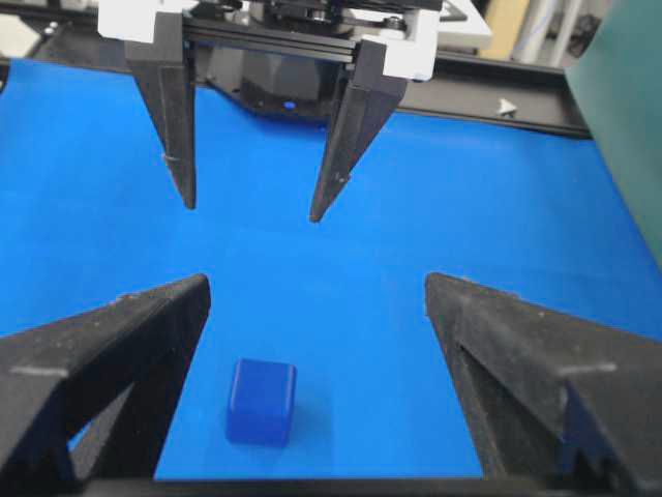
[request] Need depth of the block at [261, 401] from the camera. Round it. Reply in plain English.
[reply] Looking through the camera, the block at [261, 401] is about 41cm away.
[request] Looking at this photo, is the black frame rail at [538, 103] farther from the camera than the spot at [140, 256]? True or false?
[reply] true
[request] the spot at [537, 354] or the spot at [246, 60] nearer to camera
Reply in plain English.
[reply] Comparing how far the spot at [537, 354] and the spot at [246, 60] are from the camera, the nearer is the spot at [537, 354].
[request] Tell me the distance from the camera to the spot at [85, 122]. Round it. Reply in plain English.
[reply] The distance between the lens and the spot at [85, 122] is 68cm.
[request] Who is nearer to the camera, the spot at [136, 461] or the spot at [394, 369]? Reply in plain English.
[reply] In the depth comparison of the spot at [136, 461] and the spot at [394, 369], the closer one is the spot at [136, 461].
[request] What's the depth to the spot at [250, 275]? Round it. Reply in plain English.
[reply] The range from the camera to the spot at [250, 275] is 55cm.
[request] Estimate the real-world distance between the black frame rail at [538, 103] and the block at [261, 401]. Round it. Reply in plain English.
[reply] The black frame rail at [538, 103] and the block at [261, 401] sit about 62cm from each other.
